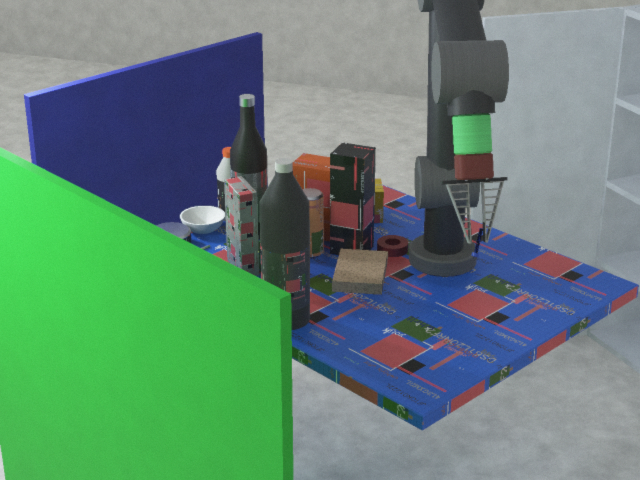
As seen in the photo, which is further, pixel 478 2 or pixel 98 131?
pixel 98 131

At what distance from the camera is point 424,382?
1.994 meters

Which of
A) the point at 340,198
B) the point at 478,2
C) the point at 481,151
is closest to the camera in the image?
the point at 481,151

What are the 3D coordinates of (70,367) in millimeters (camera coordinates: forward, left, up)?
(2053, 430, -219)

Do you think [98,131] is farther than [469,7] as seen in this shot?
Yes

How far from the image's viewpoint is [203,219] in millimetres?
2544

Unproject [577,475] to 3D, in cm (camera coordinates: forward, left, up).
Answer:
(291.1, -62.9, -57.5)

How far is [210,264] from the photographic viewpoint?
164.4cm

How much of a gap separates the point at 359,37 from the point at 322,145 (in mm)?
737

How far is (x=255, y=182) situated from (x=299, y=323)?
39.2 cm

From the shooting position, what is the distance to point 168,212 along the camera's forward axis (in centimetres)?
285.9

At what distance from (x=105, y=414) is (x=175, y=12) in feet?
12.570

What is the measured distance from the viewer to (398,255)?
240.5 cm

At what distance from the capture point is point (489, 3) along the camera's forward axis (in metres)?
5.092

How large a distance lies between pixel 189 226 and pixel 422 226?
492 mm

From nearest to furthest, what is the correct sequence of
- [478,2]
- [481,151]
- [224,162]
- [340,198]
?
[481,151] < [478,2] < [340,198] < [224,162]

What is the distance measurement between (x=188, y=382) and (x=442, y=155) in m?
0.738

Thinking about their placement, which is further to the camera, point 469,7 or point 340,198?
point 340,198

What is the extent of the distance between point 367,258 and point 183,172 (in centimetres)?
68.5

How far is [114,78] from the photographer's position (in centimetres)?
262.0

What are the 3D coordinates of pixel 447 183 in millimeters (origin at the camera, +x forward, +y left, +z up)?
(1989, -213, 94)

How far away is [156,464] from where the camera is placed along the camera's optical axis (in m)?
1.939

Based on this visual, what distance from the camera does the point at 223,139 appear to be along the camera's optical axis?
291.0 cm
